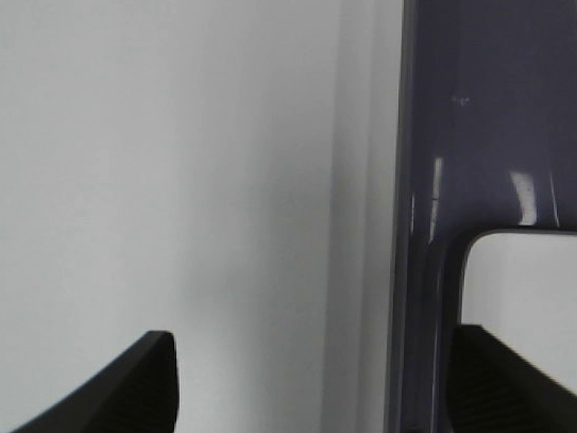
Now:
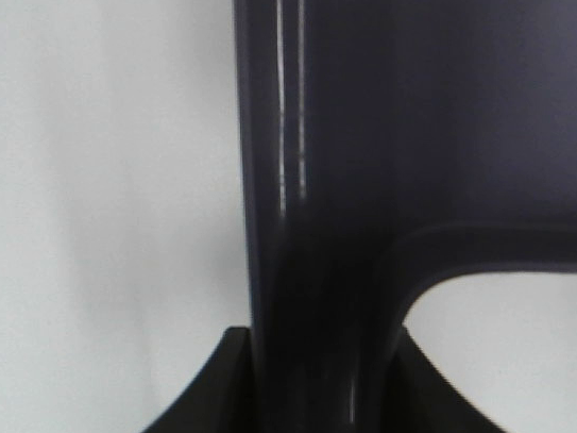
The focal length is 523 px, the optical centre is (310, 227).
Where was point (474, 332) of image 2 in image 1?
[514, 302]
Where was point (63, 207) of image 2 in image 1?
[251, 197]
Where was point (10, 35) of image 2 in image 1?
[234, 89]
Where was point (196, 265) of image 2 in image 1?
[331, 242]
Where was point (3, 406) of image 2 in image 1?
[190, 337]
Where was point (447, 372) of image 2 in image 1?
[496, 331]
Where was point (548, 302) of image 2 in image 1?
[562, 284]
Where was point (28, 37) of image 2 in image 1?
[245, 91]
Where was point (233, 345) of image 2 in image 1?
on the gripper
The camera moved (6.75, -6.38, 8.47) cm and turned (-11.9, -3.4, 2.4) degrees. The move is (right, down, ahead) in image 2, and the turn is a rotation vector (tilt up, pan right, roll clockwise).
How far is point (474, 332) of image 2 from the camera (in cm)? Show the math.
Match in image 1: (514, 302)
Lens distortion: small
Corrected for the turn = (514, 302) rotated by (11.9, 3.4, -2.4) degrees = (550, 184)
Shift in y = 184 - 332 = -148 px
Pixels from centre = 184 - 227 = -43 px
Depth = (focal length × move down - pixels from centre × move ahead) / shift = (523 × (-6.38) - (-43) × 8.47) / (-148) = (-3336.74 - (-364.21)) / (-148) = -2972.53 / (-148) = 20.1 cm
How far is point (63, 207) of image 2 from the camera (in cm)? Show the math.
Match in image 1: (251, 197)
Lens distortion: small
Corrected for the turn = (251, 197) rotated by (11.9, 3.4, -2.4) degrees = (277, 87)
Shift in x = 277 - 63 = 214 px
Pixels from centre = 277 - 310 = -33 px
Depth = (focal length × move right - pixels from centre × move ahead) / shift = (523 × 6.75 - (-33) × 8.47) / 214 = (3530.25 - (-279.51)) / 214 = 3809.76 / 214 = 17.8 cm
